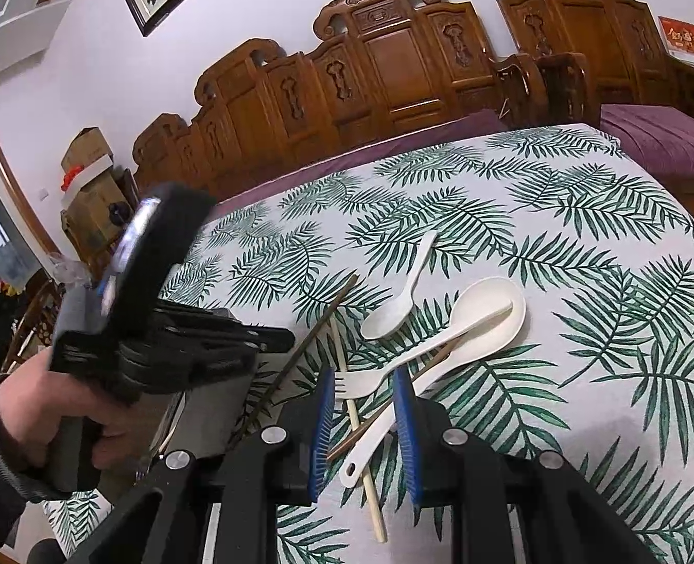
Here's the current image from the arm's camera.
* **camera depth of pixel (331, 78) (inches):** 43
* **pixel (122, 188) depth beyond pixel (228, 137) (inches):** 15
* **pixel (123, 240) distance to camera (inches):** 6
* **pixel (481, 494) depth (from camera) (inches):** 2
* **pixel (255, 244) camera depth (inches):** 21
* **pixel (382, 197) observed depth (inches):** 18
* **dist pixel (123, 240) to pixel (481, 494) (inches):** 8
